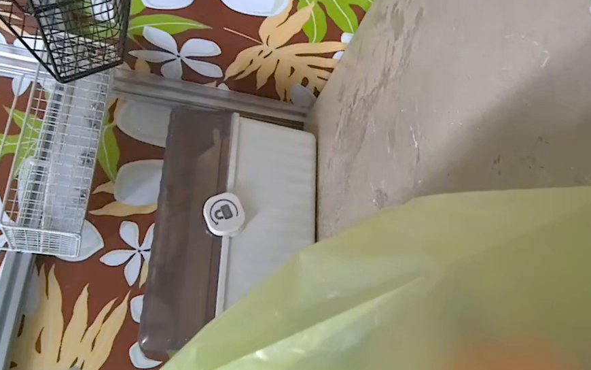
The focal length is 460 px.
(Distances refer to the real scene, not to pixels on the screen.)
how far point (9, 84) from point (128, 217)
Answer:
27 cm
how far point (145, 7) from point (308, 143)
Answer:
29 cm
how far point (186, 176) from point (95, 341)
Answer:
29 cm
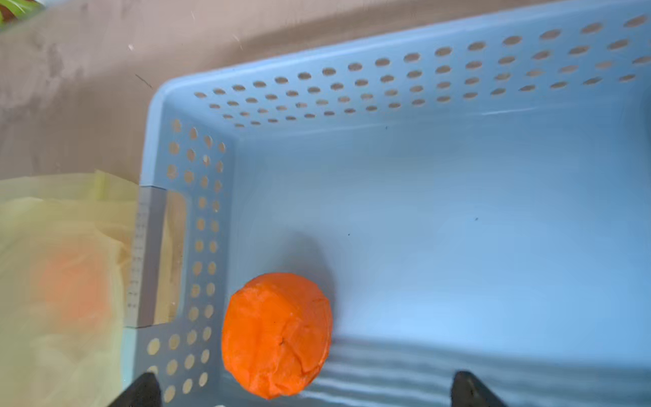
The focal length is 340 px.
how far point (623, 290) from point (497, 149)
Answer:
10 cm
how far point (289, 359) from point (484, 326)
Answer:
12 cm
how far point (530, 117) from point (319, 217)
Answer:
15 cm
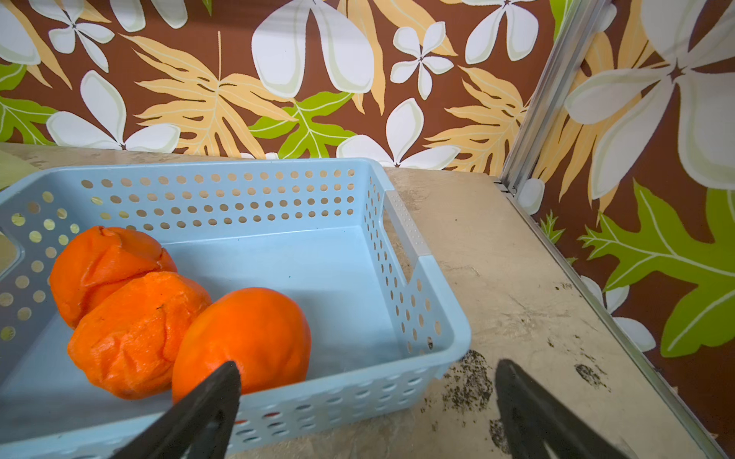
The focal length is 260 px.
how far point (327, 427) from point (219, 314)
Answer:
9 cm
how far point (606, 367) from point (533, 130)
Answer:
36 cm
how far point (635, 127) from point (393, 277)
Answer:
34 cm
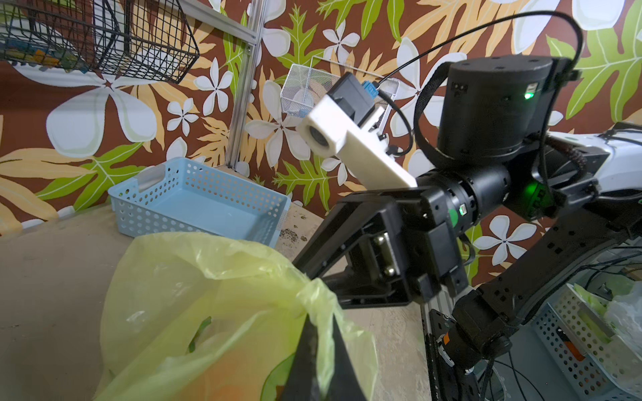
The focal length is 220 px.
how far point (104, 121) from point (62, 217)
Answer:
19 cm
how far point (361, 103) from point (149, 36)
Answer:
51 cm
how far point (326, 231) from point (172, 30)
Answer:
56 cm
